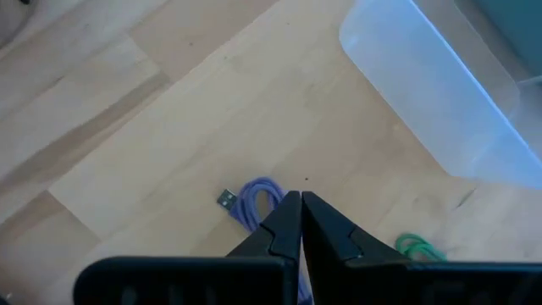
[INFO] the surface at x=2, y=168 depth value: 16.7 centimetres
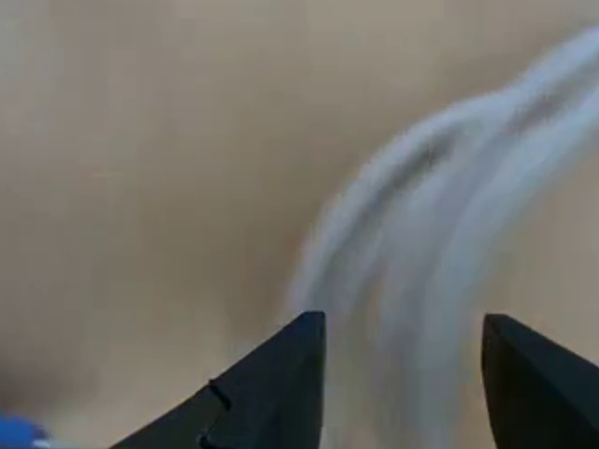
[INFO] the surface at x=395, y=435 depth value: 12.0 centimetres
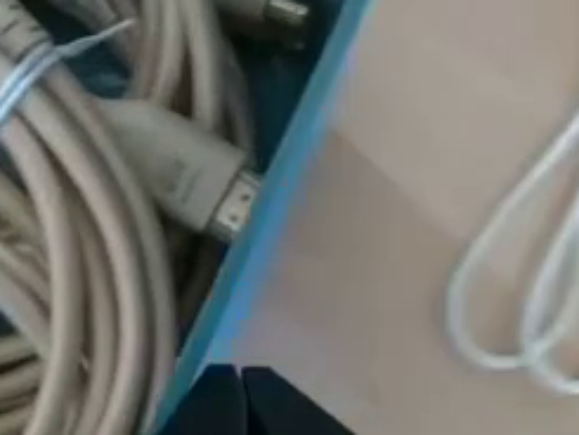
[INFO] the surface at x=391, y=315 depth value: 21.3 centimetres
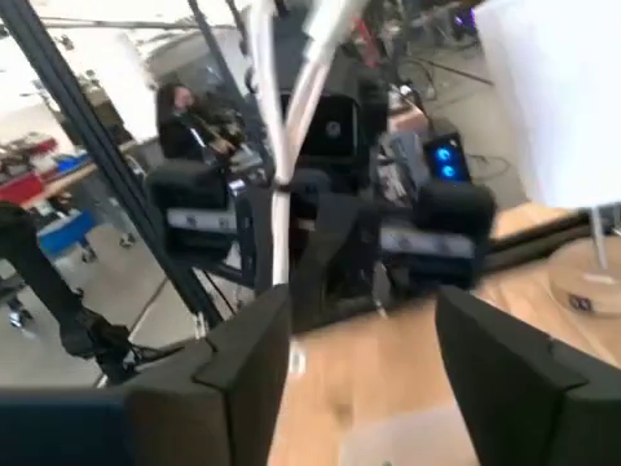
[INFO] the surface at x=38, y=382 depth value: 303.3 centimetres
